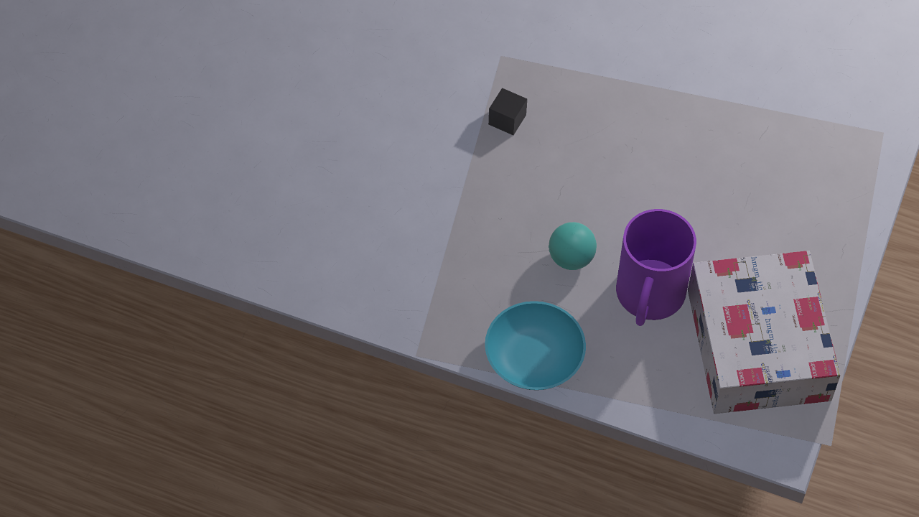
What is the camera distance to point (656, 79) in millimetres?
2758

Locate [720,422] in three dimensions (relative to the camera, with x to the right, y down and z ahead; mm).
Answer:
(299, 188, 2510)

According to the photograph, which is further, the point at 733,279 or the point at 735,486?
the point at 735,486

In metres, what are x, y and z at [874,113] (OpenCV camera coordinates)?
(0.518, -0.180, 2.735)

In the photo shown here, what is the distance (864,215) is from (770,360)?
11.12 inches

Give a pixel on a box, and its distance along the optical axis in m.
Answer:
(762, 332), 2.498 m

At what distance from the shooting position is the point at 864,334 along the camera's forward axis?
342.6 cm

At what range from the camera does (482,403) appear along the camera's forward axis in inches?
132.08

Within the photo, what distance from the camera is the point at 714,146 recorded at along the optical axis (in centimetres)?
270.7

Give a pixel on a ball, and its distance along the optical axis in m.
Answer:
(572, 245), 2.568 m

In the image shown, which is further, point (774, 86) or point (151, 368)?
point (151, 368)

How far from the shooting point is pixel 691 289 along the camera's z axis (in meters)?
2.576

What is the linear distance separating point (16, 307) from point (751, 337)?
138.9 centimetres

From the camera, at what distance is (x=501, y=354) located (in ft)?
8.346

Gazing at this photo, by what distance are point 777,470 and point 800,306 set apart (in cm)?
19.1

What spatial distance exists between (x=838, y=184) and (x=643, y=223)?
0.950 feet

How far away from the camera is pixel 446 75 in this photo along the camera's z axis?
2.757 metres

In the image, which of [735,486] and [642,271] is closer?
[642,271]

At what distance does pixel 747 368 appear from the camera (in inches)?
97.36
